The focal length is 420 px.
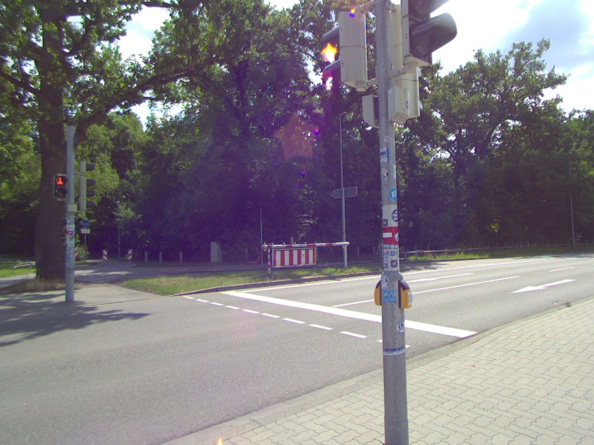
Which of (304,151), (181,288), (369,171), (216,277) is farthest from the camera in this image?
(369,171)

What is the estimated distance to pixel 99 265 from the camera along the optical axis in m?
25.8

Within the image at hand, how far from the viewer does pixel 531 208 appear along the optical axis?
52024mm

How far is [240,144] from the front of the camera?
24531mm

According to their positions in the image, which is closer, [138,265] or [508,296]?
[508,296]

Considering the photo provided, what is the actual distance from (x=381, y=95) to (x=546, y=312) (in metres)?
6.17

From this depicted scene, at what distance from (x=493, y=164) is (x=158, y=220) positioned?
3198 cm

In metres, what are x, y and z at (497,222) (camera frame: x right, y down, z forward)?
(21.29, -0.01, 45.20)

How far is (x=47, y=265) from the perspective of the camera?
13.6 m

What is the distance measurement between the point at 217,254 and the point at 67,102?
16.2 m

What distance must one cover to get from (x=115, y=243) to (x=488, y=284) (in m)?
40.6

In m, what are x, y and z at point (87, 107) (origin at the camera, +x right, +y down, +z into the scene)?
(-6.87, -3.64, 13.55)

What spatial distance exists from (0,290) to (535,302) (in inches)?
540

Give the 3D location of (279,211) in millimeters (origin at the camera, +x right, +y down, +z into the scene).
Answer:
(-1289, -721, 29362)

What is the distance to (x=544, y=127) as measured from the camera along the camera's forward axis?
177ft

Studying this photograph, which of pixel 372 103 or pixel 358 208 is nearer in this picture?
pixel 372 103

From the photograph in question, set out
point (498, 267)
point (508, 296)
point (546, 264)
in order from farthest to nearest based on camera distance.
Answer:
point (546, 264)
point (498, 267)
point (508, 296)

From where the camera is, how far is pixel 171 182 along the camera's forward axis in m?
33.9

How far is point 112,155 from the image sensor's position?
164 feet

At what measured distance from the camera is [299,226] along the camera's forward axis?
30.2 meters

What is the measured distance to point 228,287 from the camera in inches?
463

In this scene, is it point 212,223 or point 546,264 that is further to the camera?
point 212,223

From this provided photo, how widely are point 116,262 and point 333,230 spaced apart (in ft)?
50.4
